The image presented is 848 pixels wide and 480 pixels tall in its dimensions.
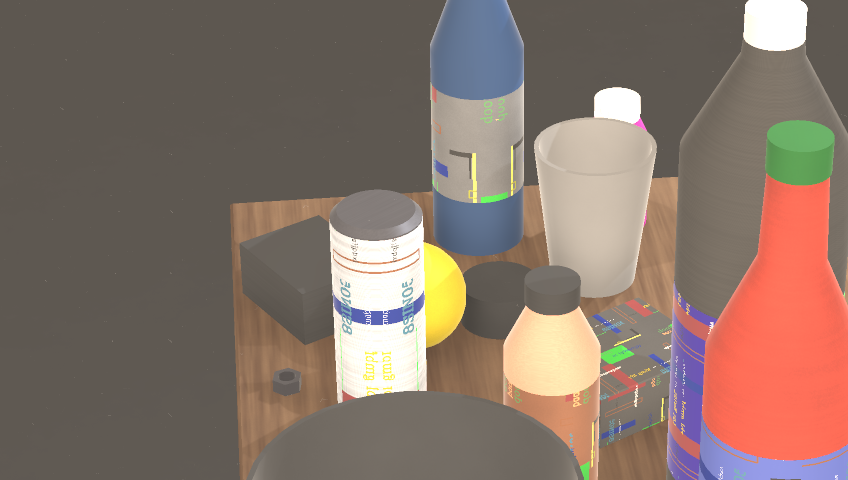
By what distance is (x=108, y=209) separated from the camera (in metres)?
3.291

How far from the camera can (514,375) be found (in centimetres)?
128.3

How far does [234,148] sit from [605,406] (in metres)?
2.117

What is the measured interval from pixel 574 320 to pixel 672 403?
0.068 meters

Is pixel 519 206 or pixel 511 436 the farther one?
pixel 519 206

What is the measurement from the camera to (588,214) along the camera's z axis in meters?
1.478

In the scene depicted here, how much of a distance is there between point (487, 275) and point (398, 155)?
192.2 cm

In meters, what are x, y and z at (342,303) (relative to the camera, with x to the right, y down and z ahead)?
(-0.047, 0.036, 1.364)

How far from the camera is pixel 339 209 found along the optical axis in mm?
1353

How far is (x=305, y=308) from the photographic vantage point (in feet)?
4.805

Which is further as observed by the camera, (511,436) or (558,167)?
(558,167)

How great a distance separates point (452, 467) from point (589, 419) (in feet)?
0.262

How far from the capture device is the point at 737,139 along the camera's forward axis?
116.6cm

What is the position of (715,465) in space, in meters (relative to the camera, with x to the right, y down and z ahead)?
(0.139, 0.107, 1.137)

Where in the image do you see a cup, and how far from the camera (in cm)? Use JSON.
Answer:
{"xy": [595, 204], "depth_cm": 147.3}

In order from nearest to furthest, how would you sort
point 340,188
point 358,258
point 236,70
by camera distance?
point 358,258 → point 340,188 → point 236,70

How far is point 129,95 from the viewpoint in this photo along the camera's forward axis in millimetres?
3584

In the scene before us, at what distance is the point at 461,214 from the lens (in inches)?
61.07

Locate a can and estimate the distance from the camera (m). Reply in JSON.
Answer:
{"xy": [378, 294], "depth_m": 1.350}
